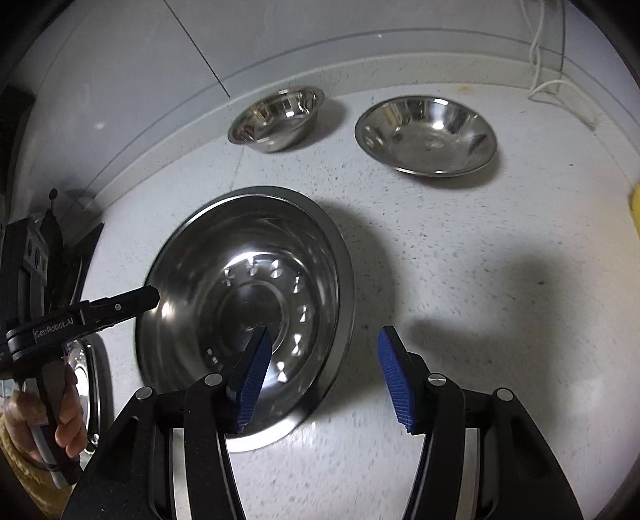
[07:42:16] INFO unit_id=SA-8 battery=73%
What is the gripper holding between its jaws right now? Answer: Nothing, the jaws are open
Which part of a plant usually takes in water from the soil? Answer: The roots
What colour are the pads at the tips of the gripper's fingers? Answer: Blue
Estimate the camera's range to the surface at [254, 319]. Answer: 17.7 centimetres
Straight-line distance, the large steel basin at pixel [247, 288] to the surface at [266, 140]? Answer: 16.6 centimetres
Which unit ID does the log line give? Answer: SA-8
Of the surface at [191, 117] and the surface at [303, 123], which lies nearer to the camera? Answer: the surface at [303, 123]
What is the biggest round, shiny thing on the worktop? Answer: It is a large metal bowl.
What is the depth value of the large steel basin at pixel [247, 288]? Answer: 18.8 centimetres
